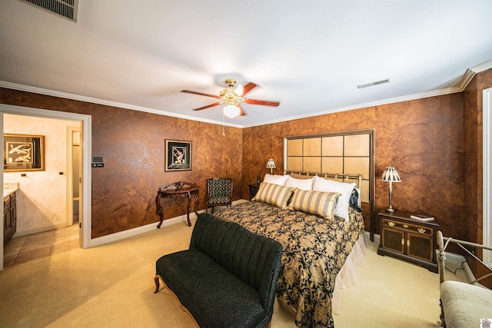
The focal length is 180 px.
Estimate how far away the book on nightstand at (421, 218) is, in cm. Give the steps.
Edge pixels: (410, 216), (434, 220)
Actual span ≈ 35.2 cm
Span in the image = √((434 - 410)² + (220 - 216)²) = 24 px
Distance = focal length · actual span / span in the image = 180 · 35.2 / 24 = 264.0 cm
